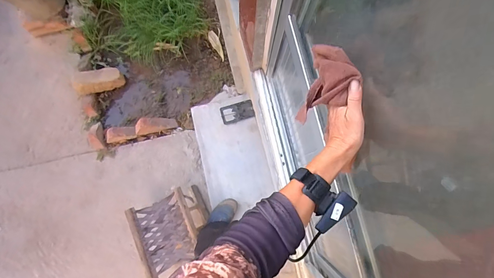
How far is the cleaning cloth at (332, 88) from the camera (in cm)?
46.4
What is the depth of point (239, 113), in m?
1.358
